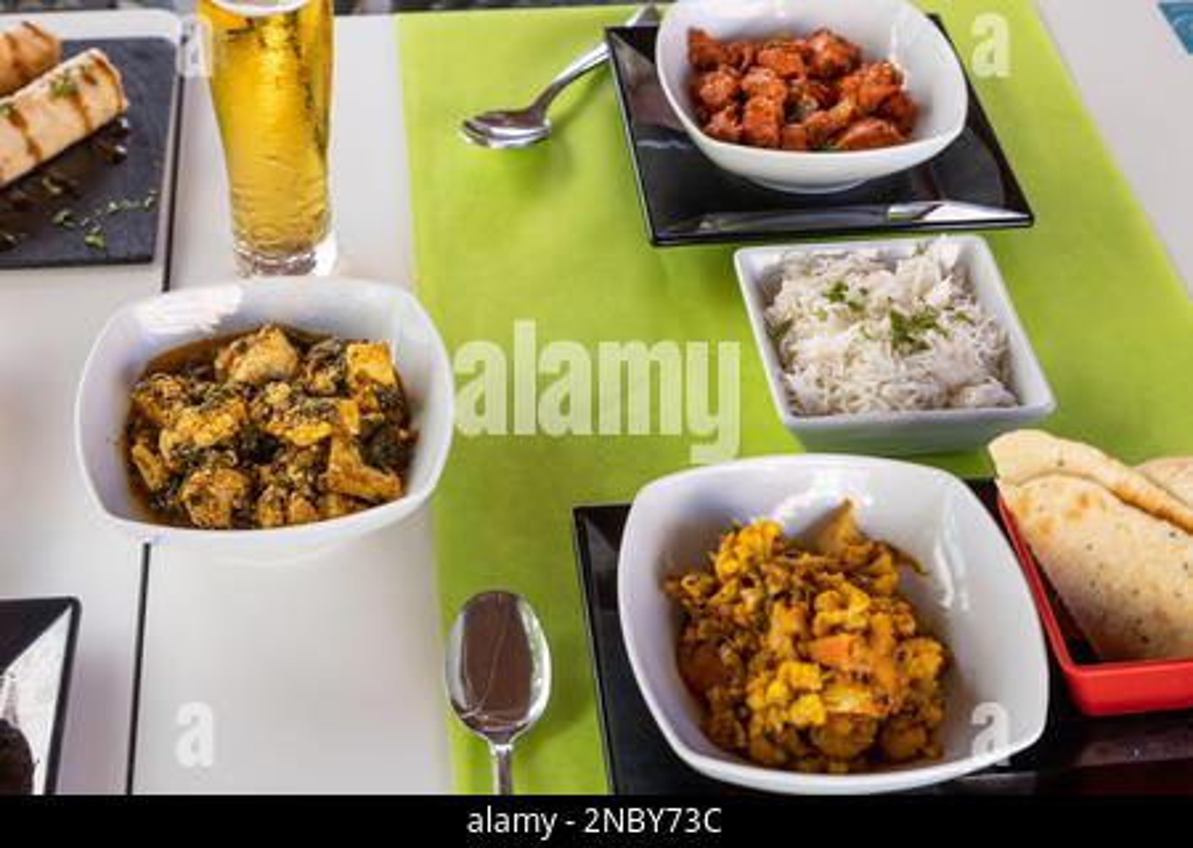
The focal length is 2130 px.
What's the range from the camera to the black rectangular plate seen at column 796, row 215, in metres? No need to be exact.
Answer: 1.09 metres
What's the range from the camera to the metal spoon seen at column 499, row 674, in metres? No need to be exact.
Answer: 0.88 metres
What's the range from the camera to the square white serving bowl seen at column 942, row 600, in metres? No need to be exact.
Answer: 0.89 metres
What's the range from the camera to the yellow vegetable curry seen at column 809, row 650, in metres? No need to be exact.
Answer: 0.85 metres
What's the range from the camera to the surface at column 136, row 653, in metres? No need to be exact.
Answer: 0.90 metres
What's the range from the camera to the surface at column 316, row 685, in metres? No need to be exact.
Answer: 0.89 metres
